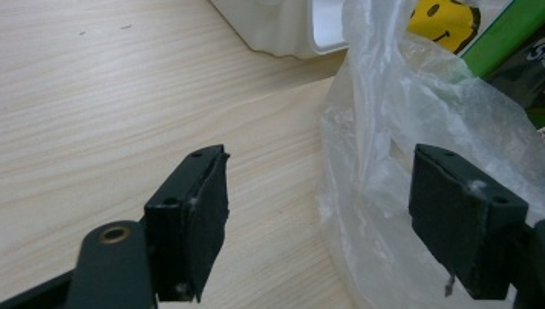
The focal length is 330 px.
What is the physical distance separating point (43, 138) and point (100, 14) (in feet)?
0.463

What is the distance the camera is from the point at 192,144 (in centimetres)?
21.3

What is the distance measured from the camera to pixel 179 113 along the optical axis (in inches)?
9.01

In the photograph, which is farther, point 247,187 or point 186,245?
point 247,187

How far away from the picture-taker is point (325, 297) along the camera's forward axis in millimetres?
163

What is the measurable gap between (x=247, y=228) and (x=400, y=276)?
83 mm

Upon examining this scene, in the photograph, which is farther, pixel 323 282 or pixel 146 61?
pixel 146 61

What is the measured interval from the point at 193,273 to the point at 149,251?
0.034 ft

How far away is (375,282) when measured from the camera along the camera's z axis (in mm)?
165

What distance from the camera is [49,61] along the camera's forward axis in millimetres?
246

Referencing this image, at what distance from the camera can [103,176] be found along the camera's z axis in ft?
0.633

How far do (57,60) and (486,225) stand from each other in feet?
0.928

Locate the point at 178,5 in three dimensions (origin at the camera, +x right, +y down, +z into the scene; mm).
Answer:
(-89, -142, 316)

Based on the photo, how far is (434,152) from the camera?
0.094m

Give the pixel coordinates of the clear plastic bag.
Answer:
(398,150)

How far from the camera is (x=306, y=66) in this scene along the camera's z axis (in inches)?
10.93

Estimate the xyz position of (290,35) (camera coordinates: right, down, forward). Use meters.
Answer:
(0.014, -0.092, 0.255)
